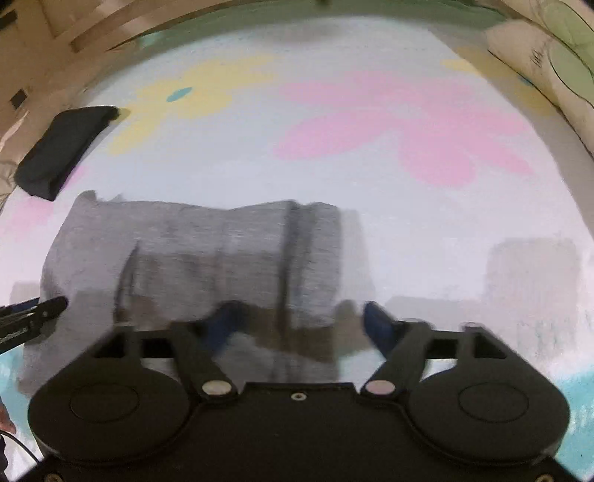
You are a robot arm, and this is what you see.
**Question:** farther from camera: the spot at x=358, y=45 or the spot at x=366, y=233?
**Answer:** The spot at x=358, y=45

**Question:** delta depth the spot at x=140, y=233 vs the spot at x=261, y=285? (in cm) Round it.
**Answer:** 5cm

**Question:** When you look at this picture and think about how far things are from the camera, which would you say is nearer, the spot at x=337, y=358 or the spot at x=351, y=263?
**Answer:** The spot at x=337, y=358

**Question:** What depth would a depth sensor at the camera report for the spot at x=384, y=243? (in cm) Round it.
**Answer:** 18cm

